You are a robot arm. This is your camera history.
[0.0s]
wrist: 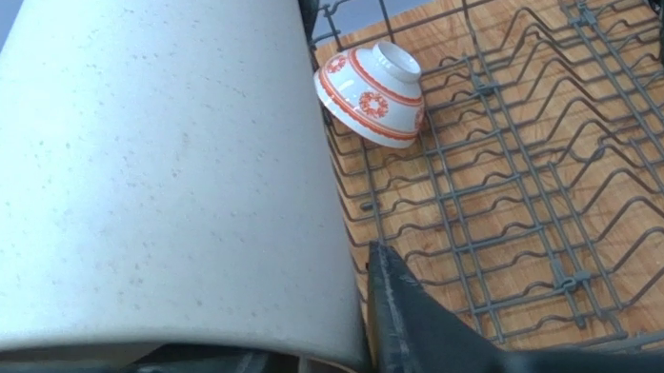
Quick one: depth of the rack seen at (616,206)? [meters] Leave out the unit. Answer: 0.492
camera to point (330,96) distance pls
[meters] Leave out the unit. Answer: 0.545
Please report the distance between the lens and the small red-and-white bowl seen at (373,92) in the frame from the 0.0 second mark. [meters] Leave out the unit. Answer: 0.536
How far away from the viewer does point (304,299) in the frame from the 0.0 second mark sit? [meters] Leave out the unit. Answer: 0.098
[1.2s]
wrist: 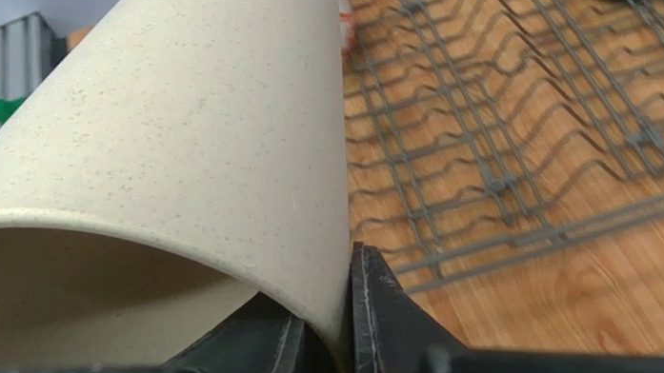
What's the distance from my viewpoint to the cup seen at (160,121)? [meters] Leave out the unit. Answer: 0.107
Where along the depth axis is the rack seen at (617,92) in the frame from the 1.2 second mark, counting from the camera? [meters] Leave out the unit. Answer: 0.521
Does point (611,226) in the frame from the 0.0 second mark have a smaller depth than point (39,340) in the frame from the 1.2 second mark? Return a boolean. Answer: False
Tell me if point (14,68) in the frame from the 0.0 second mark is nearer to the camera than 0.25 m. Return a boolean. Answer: True
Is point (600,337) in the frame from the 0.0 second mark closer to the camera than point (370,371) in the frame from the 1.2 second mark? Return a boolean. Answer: False
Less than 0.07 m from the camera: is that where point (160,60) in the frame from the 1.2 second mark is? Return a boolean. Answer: False
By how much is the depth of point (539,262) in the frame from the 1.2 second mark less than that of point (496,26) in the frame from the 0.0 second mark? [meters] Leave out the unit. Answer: 0.222
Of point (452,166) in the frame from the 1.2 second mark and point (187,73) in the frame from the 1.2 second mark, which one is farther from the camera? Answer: point (452,166) in the frame from the 1.2 second mark
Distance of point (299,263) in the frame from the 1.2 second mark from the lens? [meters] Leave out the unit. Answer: 0.103
